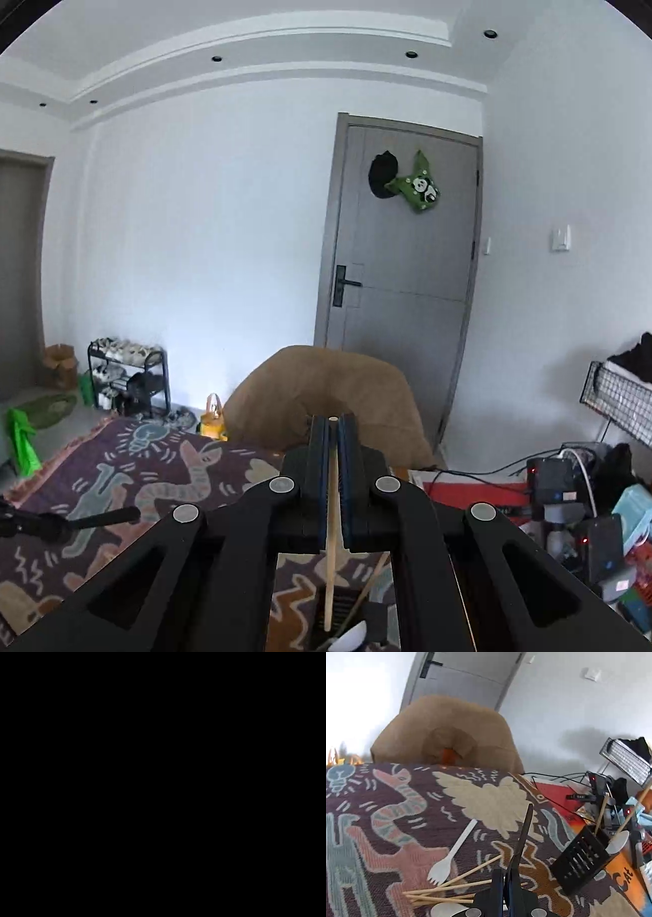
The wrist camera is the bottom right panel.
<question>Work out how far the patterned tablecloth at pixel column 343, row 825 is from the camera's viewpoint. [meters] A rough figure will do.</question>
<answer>0.27 m.</answer>
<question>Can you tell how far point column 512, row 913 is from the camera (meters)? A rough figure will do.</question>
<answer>Point column 512, row 913 sits about 0.07 m away.</answer>
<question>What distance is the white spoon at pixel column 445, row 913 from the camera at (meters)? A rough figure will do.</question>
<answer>Somewhere near 0.21 m.</answer>
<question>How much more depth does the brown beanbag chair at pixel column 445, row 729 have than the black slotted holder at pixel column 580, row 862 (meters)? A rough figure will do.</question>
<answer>I'd say 0.41 m.</answer>
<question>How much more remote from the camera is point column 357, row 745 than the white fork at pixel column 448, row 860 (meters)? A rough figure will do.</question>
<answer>My estimate is 1.13 m.</answer>
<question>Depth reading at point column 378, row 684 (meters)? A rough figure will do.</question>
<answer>Depth: 1.22 m.</answer>
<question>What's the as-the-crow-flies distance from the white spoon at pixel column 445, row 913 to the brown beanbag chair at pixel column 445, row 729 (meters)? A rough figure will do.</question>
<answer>Somewhere around 0.63 m.</answer>
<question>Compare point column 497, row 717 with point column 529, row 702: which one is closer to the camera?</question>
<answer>The closer one is point column 497, row 717.</answer>
